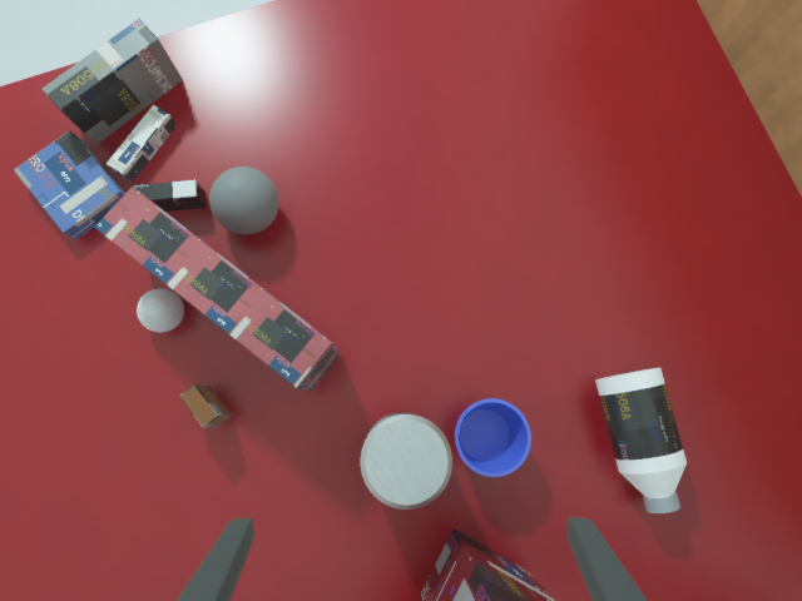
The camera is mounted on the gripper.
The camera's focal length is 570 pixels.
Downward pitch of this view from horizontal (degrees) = 79
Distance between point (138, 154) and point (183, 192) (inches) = 2.7
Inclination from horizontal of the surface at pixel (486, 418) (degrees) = 0
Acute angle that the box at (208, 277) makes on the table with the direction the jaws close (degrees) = 38
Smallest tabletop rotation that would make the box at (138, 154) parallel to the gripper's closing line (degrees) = 57
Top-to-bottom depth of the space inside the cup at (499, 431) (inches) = 1.8
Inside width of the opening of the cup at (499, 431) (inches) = 2.5
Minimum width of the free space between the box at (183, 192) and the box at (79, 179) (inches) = 0.7
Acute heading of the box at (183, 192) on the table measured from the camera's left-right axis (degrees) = 6
